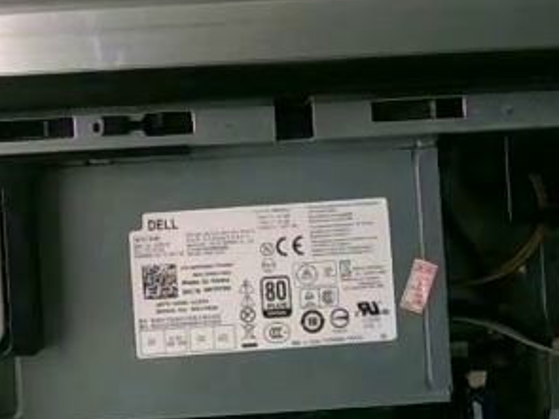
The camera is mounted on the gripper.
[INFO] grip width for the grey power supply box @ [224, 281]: 7.8 centimeters
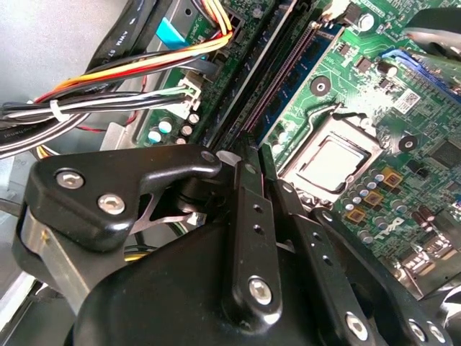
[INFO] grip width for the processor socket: 5.5 centimeters
